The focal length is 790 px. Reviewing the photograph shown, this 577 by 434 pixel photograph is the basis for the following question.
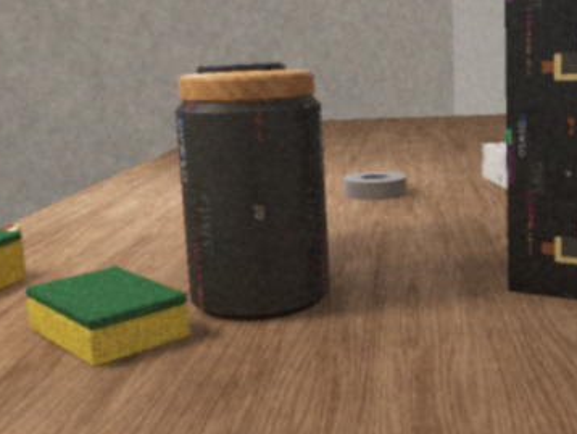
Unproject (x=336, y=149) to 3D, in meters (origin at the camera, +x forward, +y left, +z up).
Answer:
(1.202, -0.075, 0.105)

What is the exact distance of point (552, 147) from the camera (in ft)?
1.495

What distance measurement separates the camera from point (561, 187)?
45.8cm

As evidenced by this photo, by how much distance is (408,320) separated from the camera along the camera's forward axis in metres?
0.458

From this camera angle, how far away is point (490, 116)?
5.112ft

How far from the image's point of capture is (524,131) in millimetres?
464

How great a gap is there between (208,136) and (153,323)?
0.107 meters

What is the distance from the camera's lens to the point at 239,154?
0.450 metres

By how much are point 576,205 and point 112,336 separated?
0.273m

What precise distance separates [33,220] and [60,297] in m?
0.372

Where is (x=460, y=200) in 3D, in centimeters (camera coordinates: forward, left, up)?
(77.5, -17.3, 1.6)

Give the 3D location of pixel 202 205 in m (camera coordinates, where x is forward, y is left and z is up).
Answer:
(0.467, 0.049, 0.007)

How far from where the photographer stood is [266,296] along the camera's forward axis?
46.9 cm

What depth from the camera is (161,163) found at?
115.0 cm

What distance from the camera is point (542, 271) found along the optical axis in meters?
0.476
